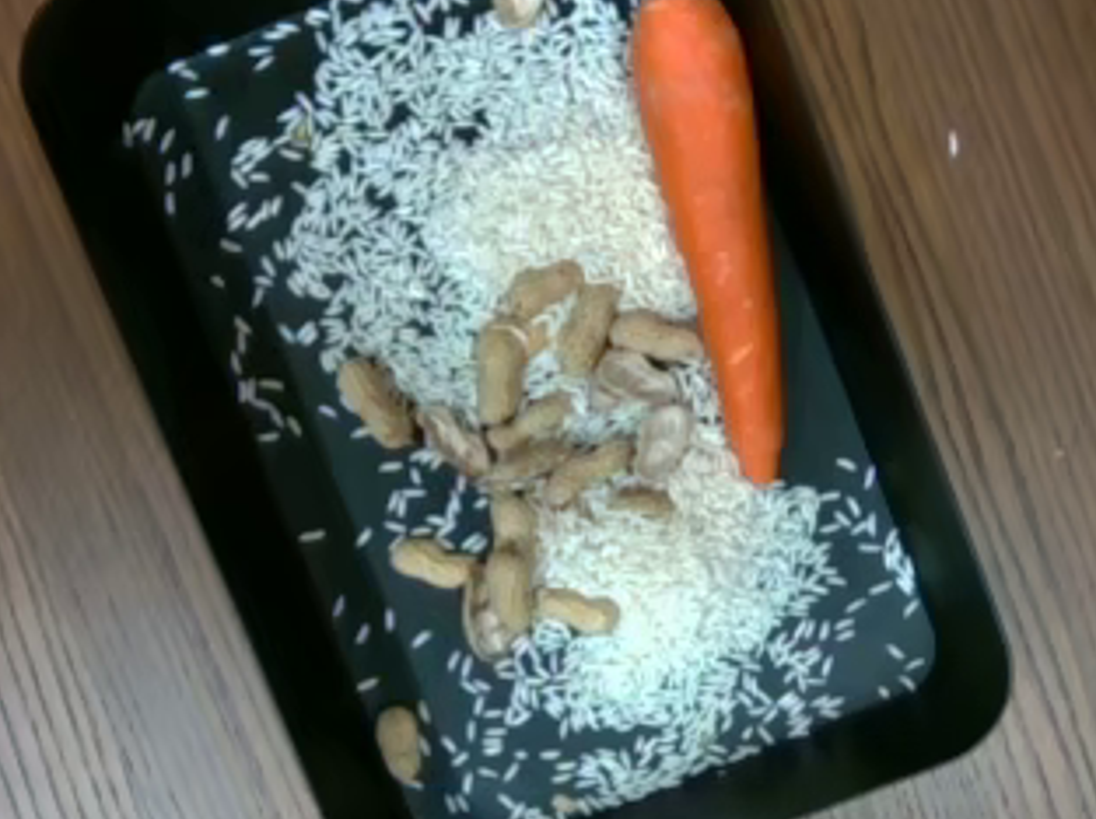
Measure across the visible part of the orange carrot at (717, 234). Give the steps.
Physical size: about 2.4 cm
Opposite edges: (675, 244), (764, 225)
Size in pixels = sqrt((764 - 675)^2 + (244 - 225)^2) = 91 px
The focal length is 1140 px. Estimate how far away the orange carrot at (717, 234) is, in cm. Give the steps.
Depth = focal length * physical size / size in pixels = 1140 * 2.4 / 91 = 30.1 cm
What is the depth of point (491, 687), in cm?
33.7
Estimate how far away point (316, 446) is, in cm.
33.2
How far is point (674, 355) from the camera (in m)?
0.324
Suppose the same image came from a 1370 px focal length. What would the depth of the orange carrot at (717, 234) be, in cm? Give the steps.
Depth = focal length * physical size / size in pixels = 1370 * 2.4 / 91 = 36.1 cm
